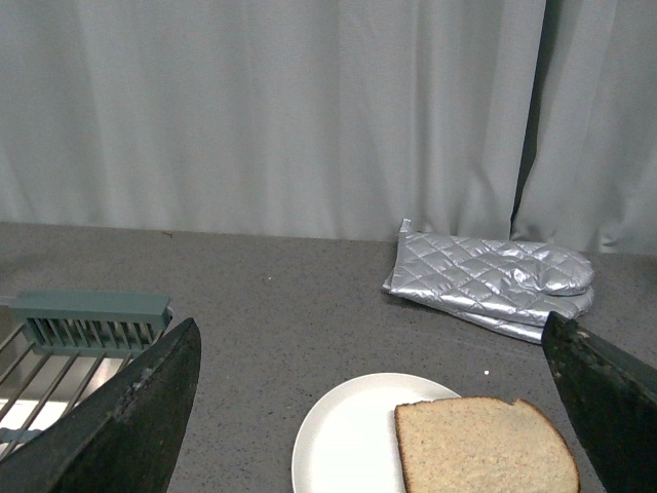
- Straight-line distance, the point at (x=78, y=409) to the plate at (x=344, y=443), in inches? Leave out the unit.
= 13.3
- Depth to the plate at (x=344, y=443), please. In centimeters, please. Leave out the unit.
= 36.8
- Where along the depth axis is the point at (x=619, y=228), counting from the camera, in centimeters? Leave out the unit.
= 62.9
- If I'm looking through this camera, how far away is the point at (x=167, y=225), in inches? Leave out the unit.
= 26.4
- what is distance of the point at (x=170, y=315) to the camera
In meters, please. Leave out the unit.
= 0.472
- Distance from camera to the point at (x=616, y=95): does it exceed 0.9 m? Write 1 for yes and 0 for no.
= 0
